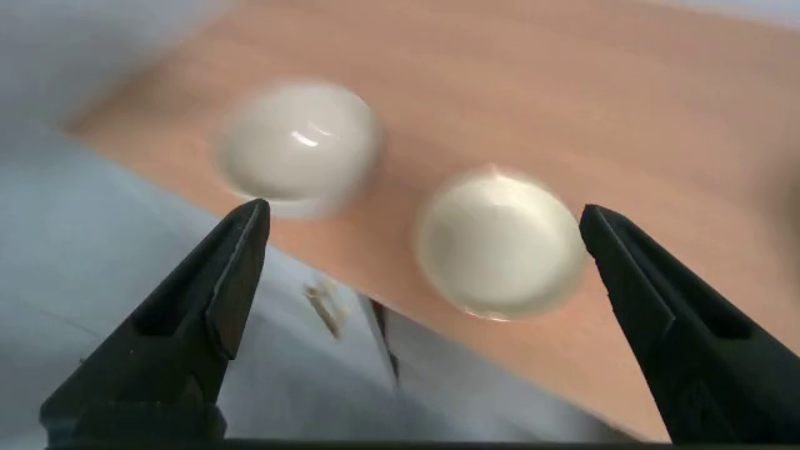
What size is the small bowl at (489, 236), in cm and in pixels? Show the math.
Actual span ≈ 14.8 cm
Edges: (442, 189), (557, 304)
Apparent span = √((557 - 442)² + (304 - 189)²) = 163 px
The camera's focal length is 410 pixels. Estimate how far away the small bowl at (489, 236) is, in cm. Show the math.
Distance = focal length · actual span / apparent span = 410 · 14.8 / 163 = 37.2 cm
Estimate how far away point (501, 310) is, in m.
0.334
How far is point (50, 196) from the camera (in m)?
0.607
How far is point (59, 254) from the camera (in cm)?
65.6
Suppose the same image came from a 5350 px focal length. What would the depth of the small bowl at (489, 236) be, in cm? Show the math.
Distance = focal length · actual span / apparent span = 5350 · 14.8 / 163 = 485.8 cm
